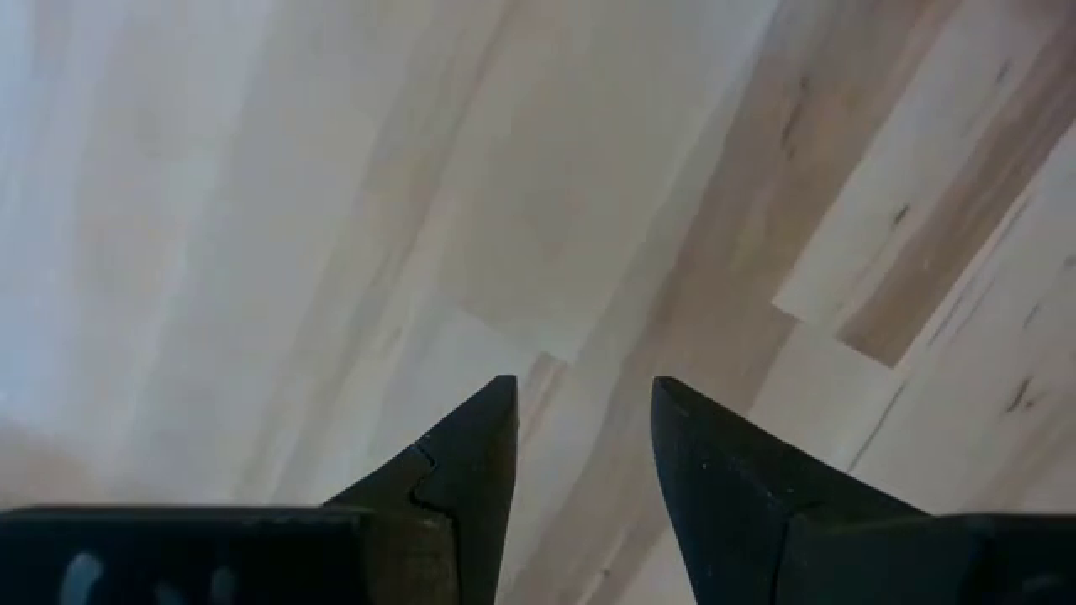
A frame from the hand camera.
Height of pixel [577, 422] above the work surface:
0mm
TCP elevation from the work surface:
70mm
